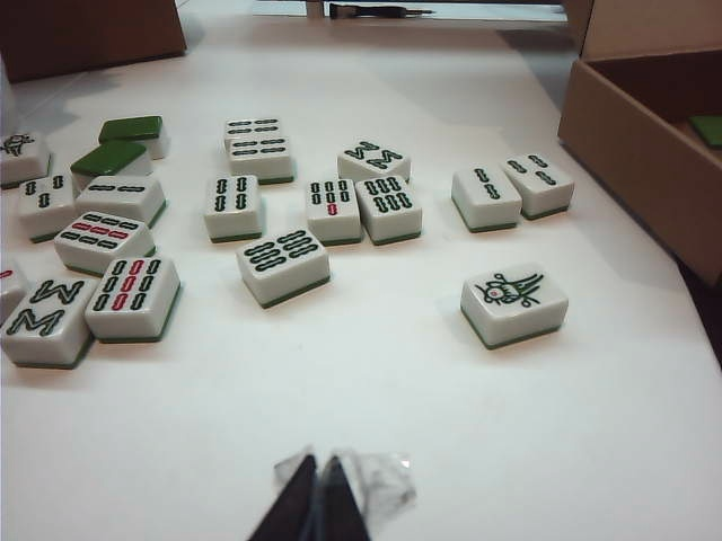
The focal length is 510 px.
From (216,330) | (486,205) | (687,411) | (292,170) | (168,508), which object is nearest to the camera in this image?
(168,508)

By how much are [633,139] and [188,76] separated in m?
0.431

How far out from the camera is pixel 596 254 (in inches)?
12.24

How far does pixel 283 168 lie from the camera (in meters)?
0.370

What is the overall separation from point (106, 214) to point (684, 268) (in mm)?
346

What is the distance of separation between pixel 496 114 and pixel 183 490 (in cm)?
38.5

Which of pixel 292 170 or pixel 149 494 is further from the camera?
pixel 292 170

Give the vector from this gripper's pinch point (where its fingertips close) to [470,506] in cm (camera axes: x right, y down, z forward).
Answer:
(4.8, 5.4, 10.6)

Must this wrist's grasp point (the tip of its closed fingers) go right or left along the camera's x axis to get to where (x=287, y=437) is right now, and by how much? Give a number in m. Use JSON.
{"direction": "left", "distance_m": 0.027}

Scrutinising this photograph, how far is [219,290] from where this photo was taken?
29.4cm

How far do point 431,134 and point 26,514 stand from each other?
36.3 cm

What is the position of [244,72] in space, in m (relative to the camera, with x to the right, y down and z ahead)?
(-0.132, -0.209, 0.538)

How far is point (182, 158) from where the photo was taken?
0.407 m

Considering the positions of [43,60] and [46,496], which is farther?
[43,60]

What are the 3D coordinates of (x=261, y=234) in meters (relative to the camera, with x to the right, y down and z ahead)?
(-0.070, -0.024, 0.327)

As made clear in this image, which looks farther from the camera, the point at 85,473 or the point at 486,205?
the point at 486,205

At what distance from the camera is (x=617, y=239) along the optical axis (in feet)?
1.052

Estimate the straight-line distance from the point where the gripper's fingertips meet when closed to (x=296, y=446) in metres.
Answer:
0.133

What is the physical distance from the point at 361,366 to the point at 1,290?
0.191m

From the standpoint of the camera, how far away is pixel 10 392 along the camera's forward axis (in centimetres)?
24.4

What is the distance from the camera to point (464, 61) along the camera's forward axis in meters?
0.550

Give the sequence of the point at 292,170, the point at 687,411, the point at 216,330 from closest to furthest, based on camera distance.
the point at 687,411, the point at 216,330, the point at 292,170

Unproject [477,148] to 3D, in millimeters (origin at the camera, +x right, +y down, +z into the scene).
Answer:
(86, -99, 410)

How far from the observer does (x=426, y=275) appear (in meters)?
0.300

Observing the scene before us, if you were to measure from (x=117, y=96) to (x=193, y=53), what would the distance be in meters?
0.124

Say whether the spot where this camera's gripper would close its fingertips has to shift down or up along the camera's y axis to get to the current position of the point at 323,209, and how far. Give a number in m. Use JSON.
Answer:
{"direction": "up", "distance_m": 0.077}

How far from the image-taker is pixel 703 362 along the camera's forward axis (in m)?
0.249
